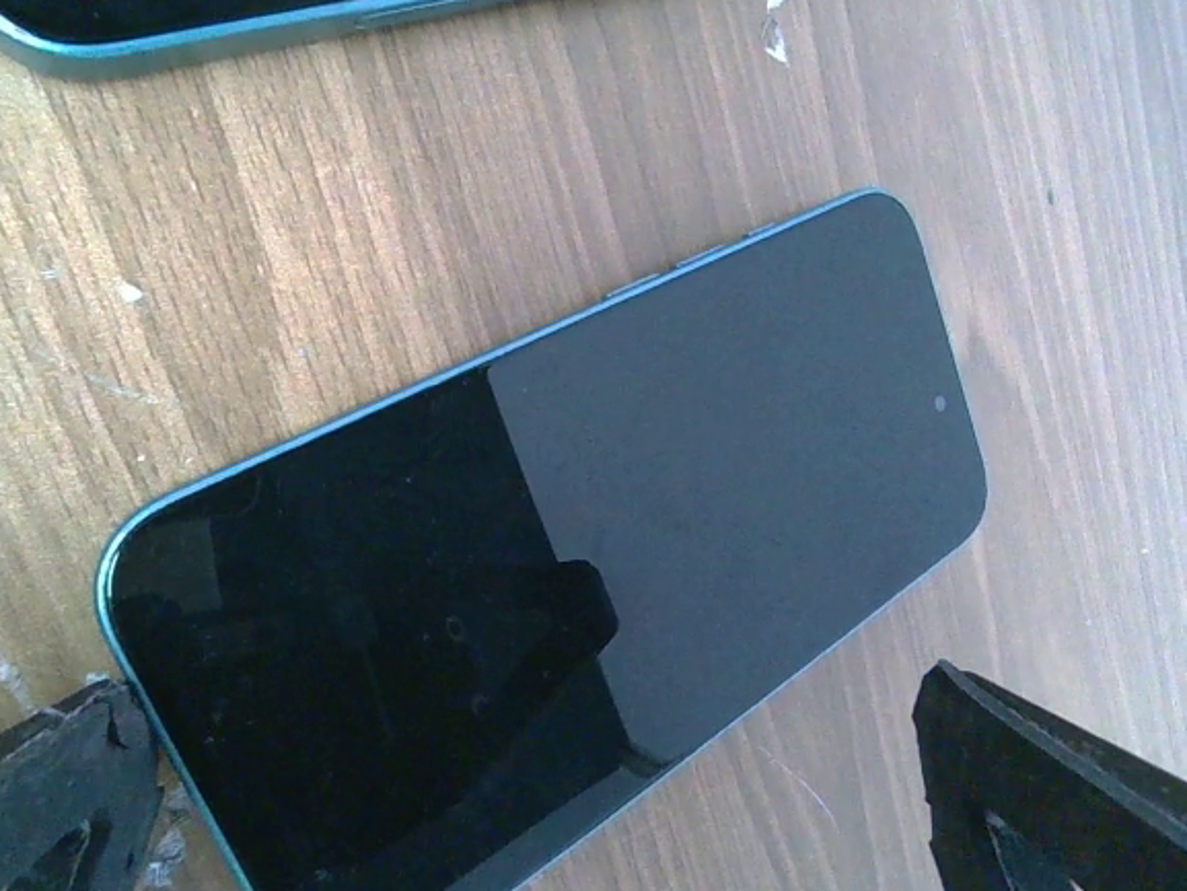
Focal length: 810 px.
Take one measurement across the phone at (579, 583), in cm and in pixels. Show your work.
Real span ≈ 6.9 cm
Endpoints: (478, 359), (664, 772)
Apparent span = sqrt((664 - 478)^2 + (772 - 359)^2) = 453 px
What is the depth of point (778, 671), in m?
0.135
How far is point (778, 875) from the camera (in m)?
0.149
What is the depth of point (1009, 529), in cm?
18.0
